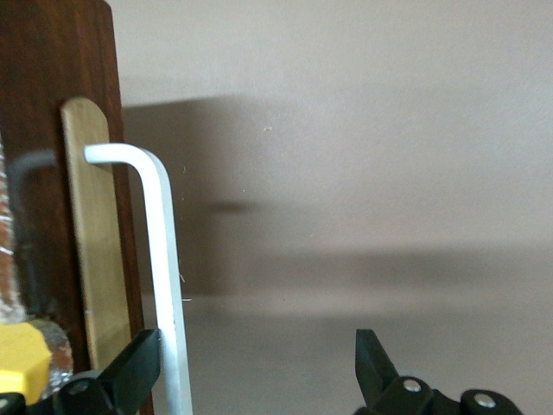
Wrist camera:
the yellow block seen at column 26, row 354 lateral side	left
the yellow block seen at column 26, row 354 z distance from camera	13.2 cm
